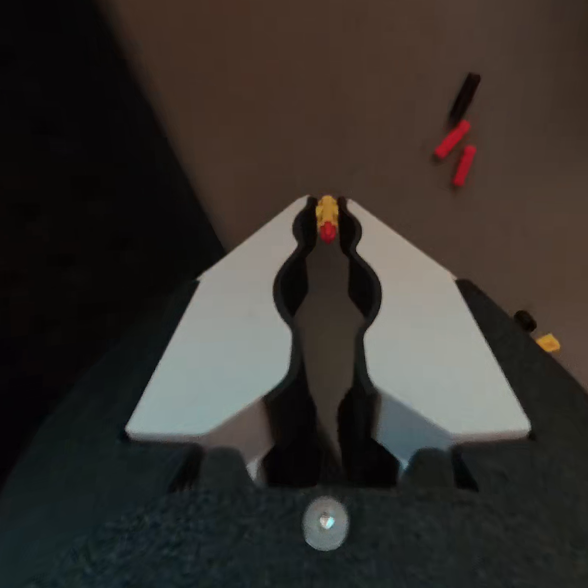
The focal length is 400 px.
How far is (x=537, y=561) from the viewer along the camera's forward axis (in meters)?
0.05

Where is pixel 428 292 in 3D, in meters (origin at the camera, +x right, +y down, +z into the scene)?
(0.031, -0.001, 0.090)

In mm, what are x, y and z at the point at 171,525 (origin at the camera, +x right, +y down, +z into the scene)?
(-14, 27, 55)

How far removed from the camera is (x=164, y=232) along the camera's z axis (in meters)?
0.15

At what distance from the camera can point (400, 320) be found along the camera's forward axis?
0.08 m

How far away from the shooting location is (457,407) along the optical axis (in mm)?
68

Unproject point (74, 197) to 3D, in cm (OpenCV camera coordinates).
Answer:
(-7.3, -3.4, 14.3)

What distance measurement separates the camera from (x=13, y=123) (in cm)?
13.0

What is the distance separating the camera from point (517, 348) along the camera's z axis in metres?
0.08

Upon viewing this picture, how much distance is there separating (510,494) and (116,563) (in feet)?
0.17

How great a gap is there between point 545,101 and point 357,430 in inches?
6.98

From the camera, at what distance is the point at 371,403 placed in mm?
72

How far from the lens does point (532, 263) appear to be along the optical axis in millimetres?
166

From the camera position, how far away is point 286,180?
15.4 cm
